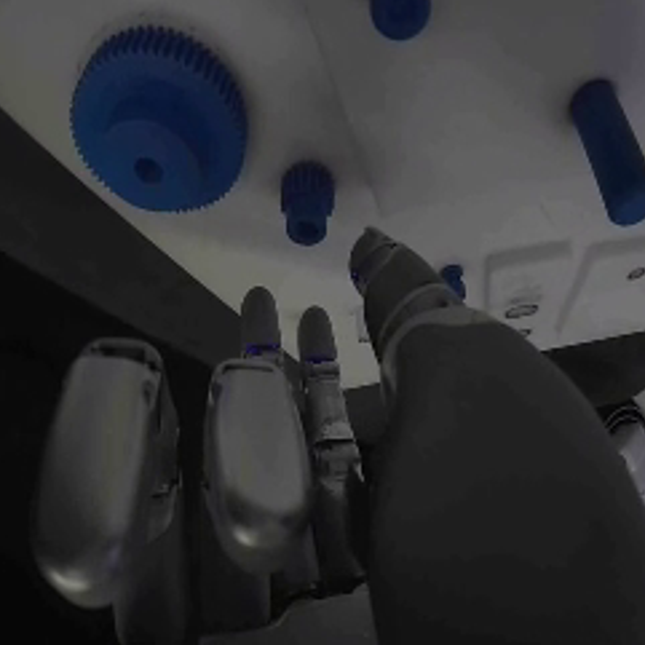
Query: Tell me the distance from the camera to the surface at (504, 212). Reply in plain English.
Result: The surface at (504, 212) has a depth from the camera of 161 mm.
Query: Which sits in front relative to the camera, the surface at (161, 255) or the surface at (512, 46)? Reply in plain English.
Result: When the surface at (161, 255) and the surface at (512, 46) are compared by distance to the camera, the closer is the surface at (512, 46).
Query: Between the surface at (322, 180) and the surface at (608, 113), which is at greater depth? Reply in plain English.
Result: In terms of distance to the camera, between the surface at (322, 180) and the surface at (608, 113) the larger belongs to the surface at (322, 180).
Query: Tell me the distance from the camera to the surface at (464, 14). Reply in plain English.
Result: The surface at (464, 14) is at a depth of 78 mm.
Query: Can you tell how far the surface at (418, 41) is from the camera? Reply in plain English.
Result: From the lens, the surface at (418, 41) is about 87 mm away.
